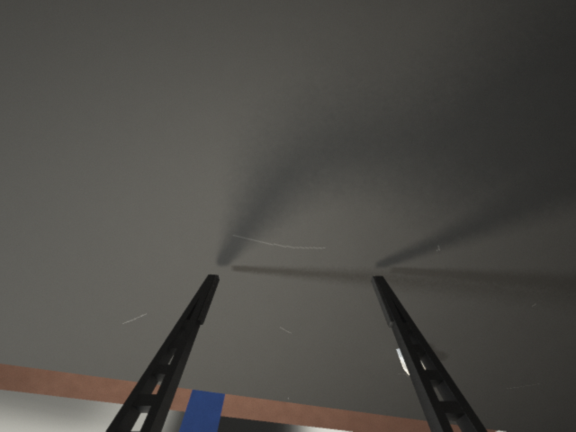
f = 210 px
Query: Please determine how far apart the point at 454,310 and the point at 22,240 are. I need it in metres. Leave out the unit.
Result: 0.274
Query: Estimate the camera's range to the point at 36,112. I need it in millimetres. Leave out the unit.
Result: 84
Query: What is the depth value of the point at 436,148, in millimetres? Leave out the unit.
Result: 88
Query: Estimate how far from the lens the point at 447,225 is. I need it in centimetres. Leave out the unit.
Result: 10.9
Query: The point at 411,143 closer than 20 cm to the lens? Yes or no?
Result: Yes.
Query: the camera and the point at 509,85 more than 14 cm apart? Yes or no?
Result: No.
